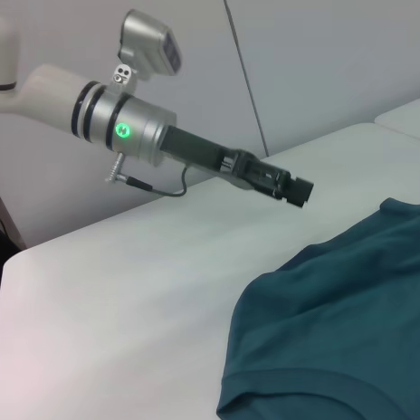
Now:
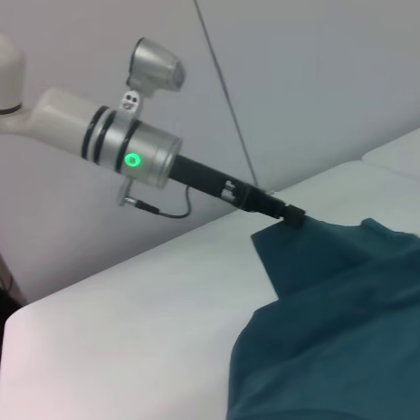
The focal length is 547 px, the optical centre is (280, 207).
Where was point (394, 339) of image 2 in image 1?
[399, 305]
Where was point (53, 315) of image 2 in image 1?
[53, 260]
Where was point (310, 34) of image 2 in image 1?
out of view
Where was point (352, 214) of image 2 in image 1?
[361, 176]
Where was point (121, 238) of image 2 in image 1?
[124, 187]
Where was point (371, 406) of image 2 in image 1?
[372, 370]
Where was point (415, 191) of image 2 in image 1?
out of view
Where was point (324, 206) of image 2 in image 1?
[332, 167]
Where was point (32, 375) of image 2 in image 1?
[29, 318]
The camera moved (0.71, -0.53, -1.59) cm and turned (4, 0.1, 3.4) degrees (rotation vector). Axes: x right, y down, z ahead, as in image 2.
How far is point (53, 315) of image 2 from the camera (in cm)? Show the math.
Match in image 1: (53, 260)
Lens distortion: small
Corrected for the turn = (53, 260) rotated by (-4, -0.1, -3.4) degrees = (54, 313)
Disparity in y = 313 - 315 = -2 px, too small to triangulate
Depth by eye ≈ 72.7 cm
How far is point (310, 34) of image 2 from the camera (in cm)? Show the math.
Match in image 1: out of view, so can't triangulate
Depth by eye ≈ 85.6 cm
